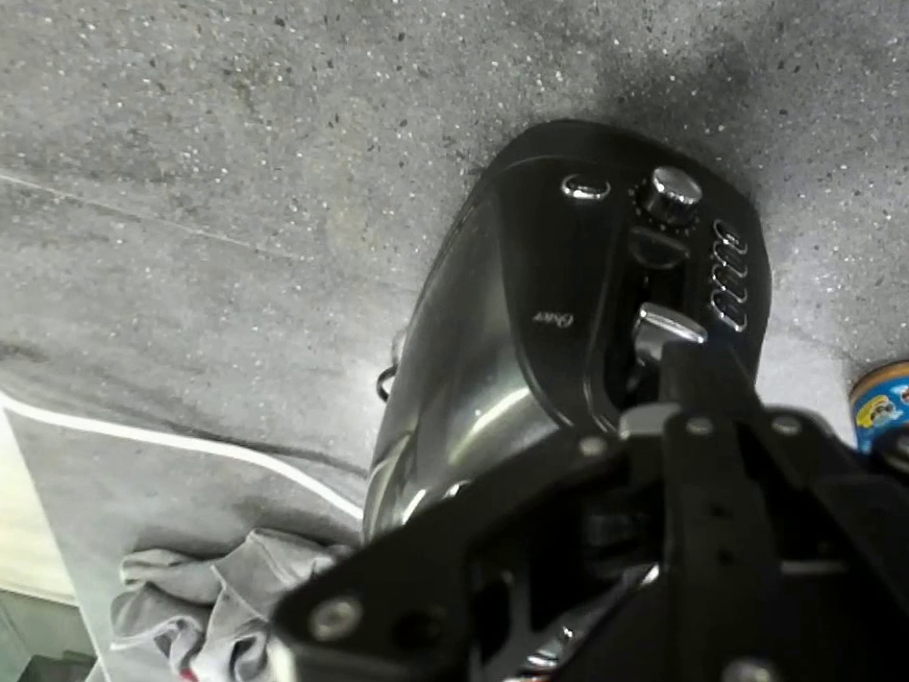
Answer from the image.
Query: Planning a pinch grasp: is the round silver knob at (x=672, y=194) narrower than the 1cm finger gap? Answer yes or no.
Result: no
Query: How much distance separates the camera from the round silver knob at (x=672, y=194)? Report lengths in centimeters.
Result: 31.8
